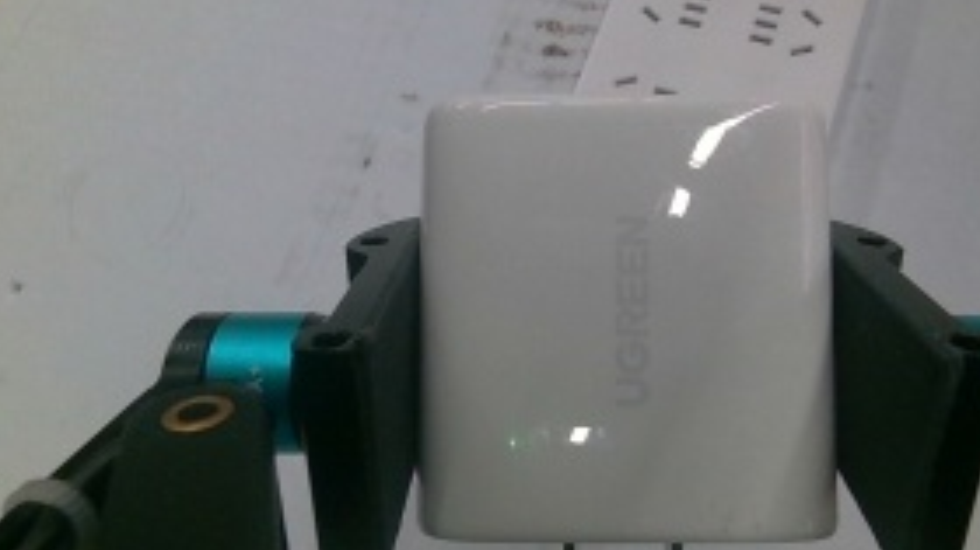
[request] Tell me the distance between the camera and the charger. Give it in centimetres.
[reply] About 9.2 cm.
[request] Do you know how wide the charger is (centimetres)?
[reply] About 5.0 cm.
